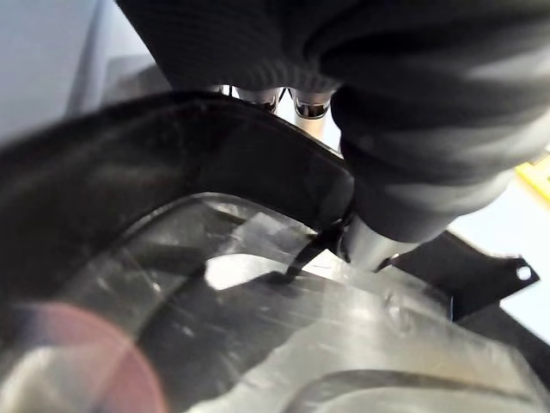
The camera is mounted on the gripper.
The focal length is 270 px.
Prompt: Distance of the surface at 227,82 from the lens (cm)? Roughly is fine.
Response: About 9 centimetres from the camera.

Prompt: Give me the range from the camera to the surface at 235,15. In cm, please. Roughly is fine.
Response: It's 6 centimetres away.

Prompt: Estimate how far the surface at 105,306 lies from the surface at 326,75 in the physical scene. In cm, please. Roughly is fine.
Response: Approximately 14 centimetres.

